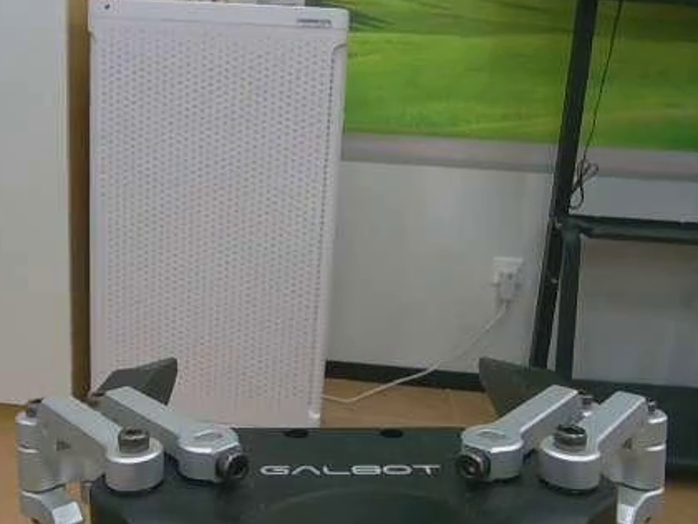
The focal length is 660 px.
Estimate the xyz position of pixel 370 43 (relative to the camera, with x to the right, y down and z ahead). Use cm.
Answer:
(6.0, -61.3, 181.3)

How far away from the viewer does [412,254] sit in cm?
197.4

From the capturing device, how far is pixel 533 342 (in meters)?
1.92

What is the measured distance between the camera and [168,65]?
4.375 ft

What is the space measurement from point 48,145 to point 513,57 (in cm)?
123.9

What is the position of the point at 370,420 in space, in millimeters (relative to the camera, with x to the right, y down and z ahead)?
(57, 435, 1845)

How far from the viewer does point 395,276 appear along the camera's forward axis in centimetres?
199.2

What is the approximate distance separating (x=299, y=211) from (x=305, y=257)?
0.344ft

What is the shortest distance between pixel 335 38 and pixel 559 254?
89.1 cm

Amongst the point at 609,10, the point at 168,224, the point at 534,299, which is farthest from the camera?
the point at 534,299

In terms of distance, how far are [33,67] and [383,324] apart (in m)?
1.21

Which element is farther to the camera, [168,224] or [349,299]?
[349,299]

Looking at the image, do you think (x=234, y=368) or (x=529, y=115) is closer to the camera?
(x=234, y=368)

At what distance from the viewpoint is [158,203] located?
1.41 metres

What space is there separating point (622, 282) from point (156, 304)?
133.4 centimetres

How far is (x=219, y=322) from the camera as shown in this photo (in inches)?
58.39

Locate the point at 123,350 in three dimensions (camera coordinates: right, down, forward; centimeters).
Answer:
(-52.8, 20.8, 150.8)

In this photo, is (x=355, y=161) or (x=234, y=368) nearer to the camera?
(x=234, y=368)

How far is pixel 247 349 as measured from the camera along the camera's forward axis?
1499mm

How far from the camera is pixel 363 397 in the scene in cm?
196.8

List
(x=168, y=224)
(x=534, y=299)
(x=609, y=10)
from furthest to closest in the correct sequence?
1. (x=534, y=299)
2. (x=609, y=10)
3. (x=168, y=224)

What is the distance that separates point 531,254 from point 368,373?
23.93 inches

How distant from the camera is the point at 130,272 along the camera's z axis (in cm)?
145.7
